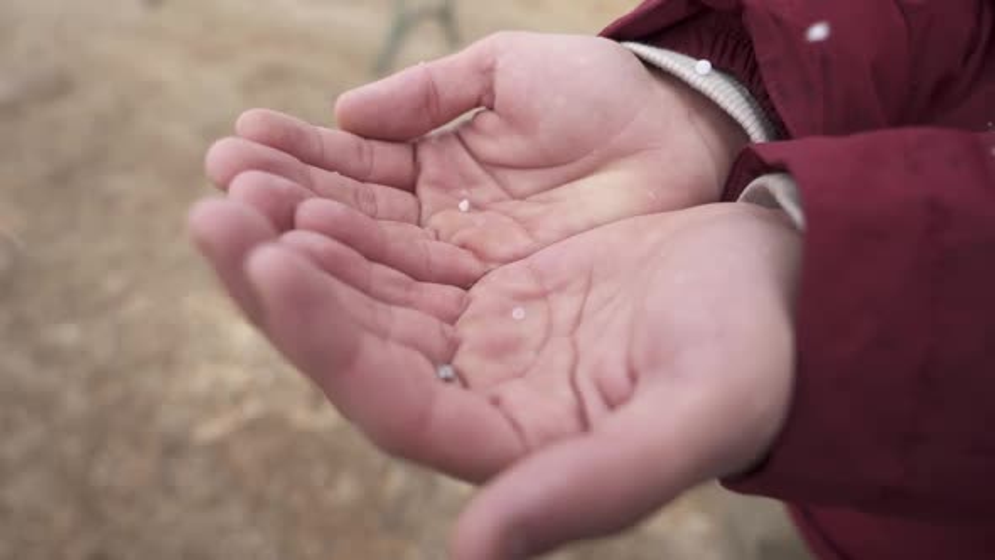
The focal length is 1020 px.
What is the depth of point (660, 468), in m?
0.230
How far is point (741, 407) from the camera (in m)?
0.237
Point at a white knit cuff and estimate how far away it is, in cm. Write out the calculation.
Location: (712, 88)
Edge pixels: (623, 43), (776, 134)
Size in pixels = sqrt((776 - 623)**2 + (134 - 43)**2) = 178 px
True size ~ 5.8 cm
Distance from the camera = focal length * true size / size in pixels = 1020 * 5.8 / 178 = 33.2 cm
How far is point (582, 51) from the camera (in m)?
0.331
